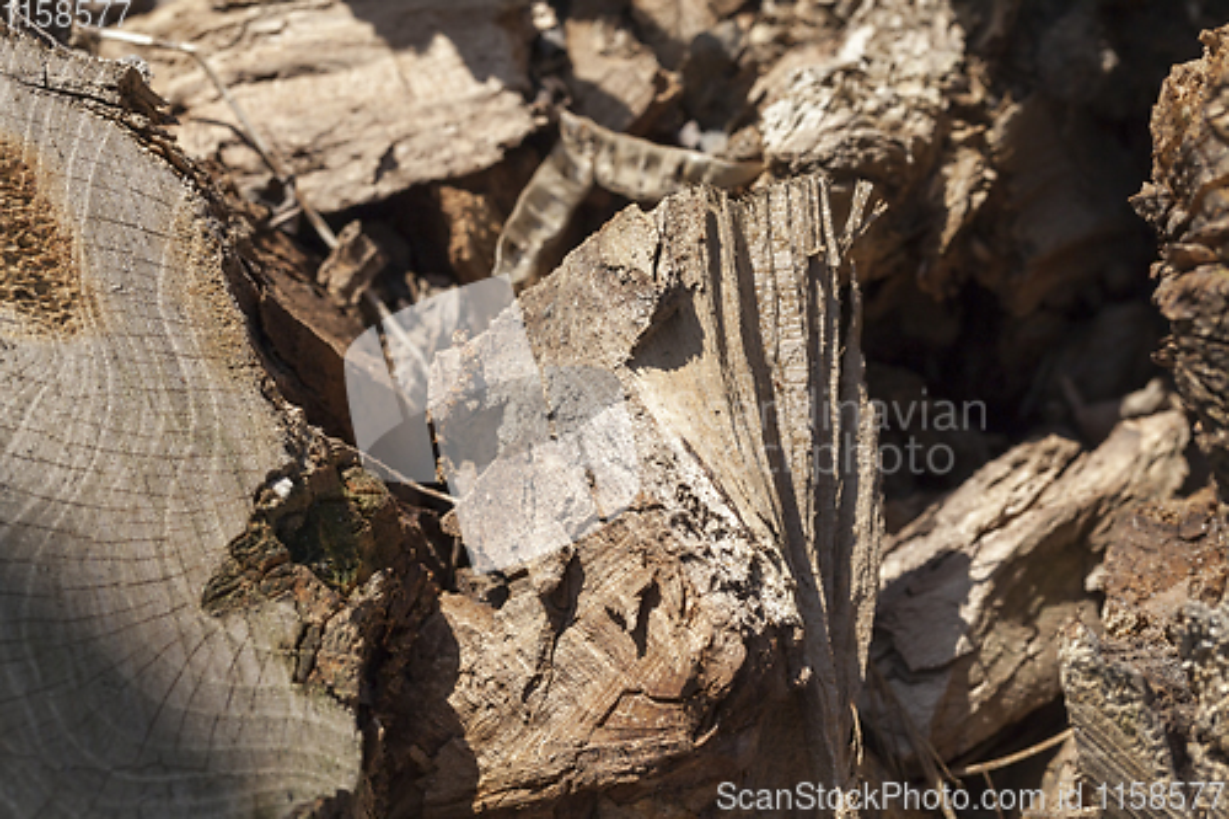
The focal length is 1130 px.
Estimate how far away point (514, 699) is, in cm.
38.0
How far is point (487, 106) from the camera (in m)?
0.577
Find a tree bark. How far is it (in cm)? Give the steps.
Location: (1006, 581)
Edge pixels: (886, 739), (1166, 411)
Size in the image = √((1166 − 886)² + (739 − 411)²) = 431 px
Real size ≈ 19.1 cm
Distance = focal length × real size ÷ size in the image = 1130 × 19.1 ÷ 431 = 50.1 cm
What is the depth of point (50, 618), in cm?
31.4
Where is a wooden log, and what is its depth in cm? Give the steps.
Location: (687, 552)
Edge pixels: (569, 807), (809, 178)
Size in the image = √((809 − 569)² + (807 − 178)²) = 673 px
Real size ≈ 23.5 cm
Distance = focal length × real size ÷ size in the image = 1130 × 23.5 ÷ 673 = 39.5 cm
